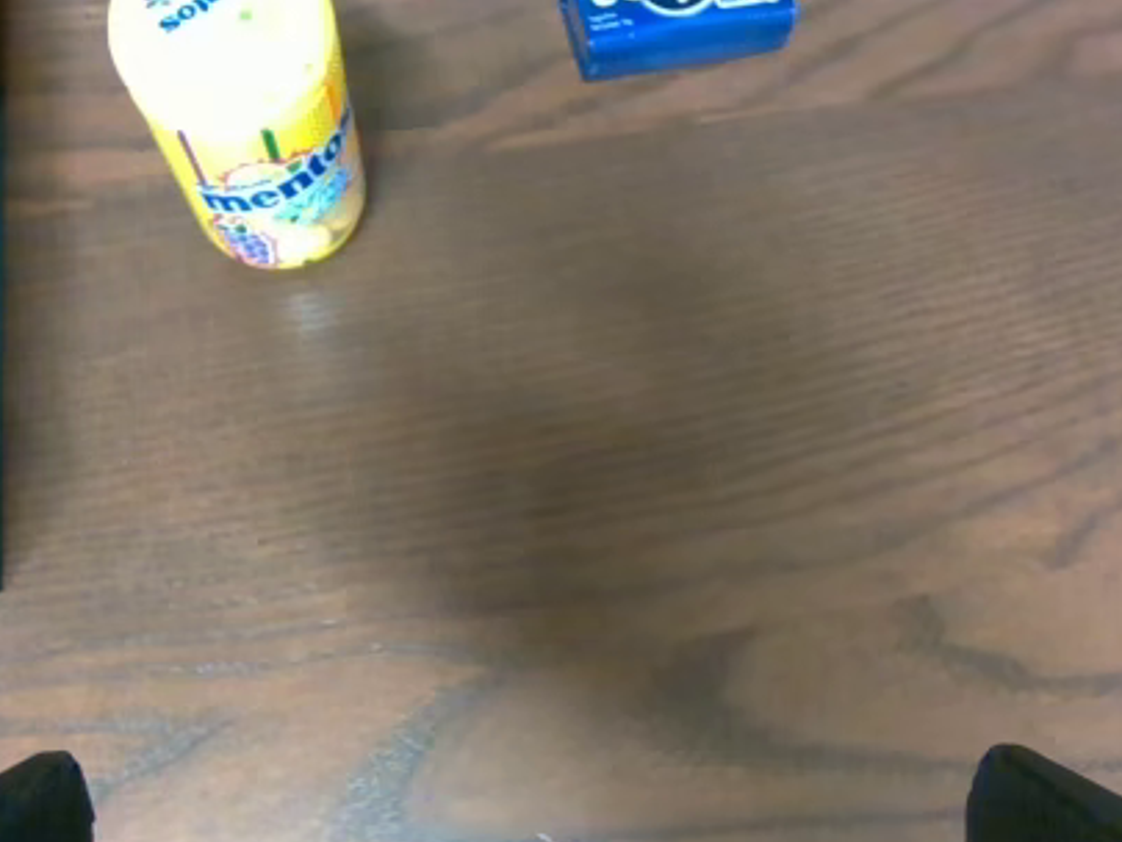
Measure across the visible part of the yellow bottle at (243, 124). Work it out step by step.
Actual span ≈ 5.1 cm
Edge pixels: (158, 141), (349, 105)
Apparent span = √((349 − 158)² + (141 − 105)²) = 194 px
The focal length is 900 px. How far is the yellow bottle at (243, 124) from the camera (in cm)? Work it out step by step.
Depth = focal length × actual span ÷ apparent span = 900 × 5.1 ÷ 194 = 23.7 cm
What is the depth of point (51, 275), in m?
0.297
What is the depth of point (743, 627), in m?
0.270
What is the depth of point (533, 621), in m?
0.269
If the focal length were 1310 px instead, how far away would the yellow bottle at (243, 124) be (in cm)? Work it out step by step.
Depth = focal length × actual span ÷ apparent span = 1310 × 5.1 ÷ 194 = 34.4 cm
